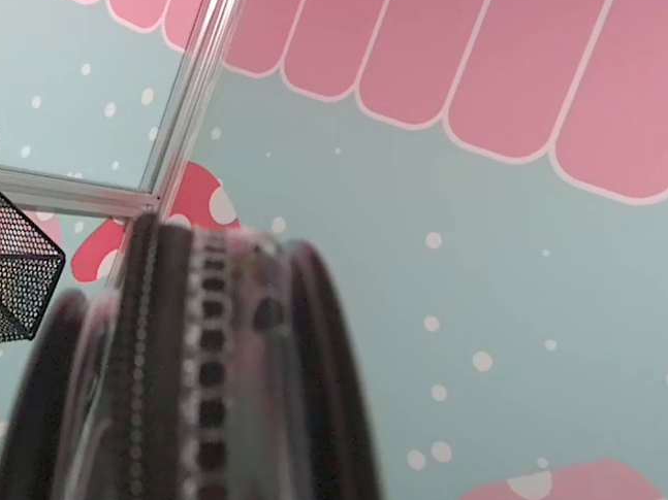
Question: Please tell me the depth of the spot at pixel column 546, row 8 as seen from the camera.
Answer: Approximately 0.760 m

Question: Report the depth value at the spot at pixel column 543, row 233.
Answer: Approximately 0.756 m

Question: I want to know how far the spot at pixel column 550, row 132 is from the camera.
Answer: Approximately 0.755 m

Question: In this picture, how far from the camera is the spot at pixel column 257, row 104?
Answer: Approximately 0.881 m

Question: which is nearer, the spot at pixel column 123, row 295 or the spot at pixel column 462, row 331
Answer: The spot at pixel column 123, row 295

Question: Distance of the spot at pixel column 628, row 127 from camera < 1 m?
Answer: Yes

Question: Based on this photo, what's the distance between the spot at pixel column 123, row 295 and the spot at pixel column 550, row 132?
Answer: Approximately 0.727 m

